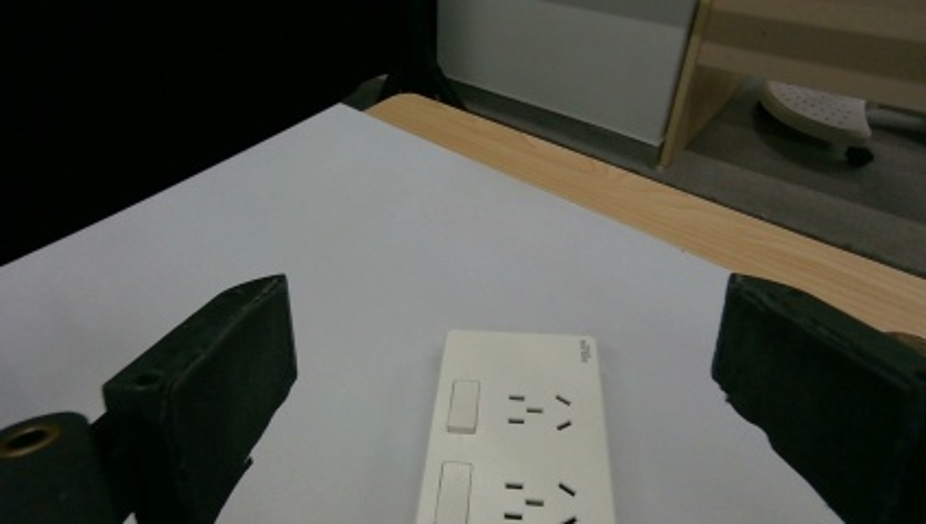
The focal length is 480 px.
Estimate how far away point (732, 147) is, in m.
1.552
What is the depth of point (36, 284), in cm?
36.0
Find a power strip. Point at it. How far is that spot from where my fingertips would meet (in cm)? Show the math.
Where the fingertips would meet: pixel (499, 289), depth ~ 11.2 cm
Power strip: pixel (518, 463), depth ~ 21.7 cm
Forward = object depth - fingertip depth = 21.7 - 11.2 = 10.5 cm
Right of the fingertips ~ 1.7 cm
Down from the fingertips ~ 8.6 cm
Straight-line distance = sqrt(forward**2 + right**2 + down**2) = sqrt(10.5**2 + 1.7**2 + 8.6**2) = 13.7 cm
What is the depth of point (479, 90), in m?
1.760
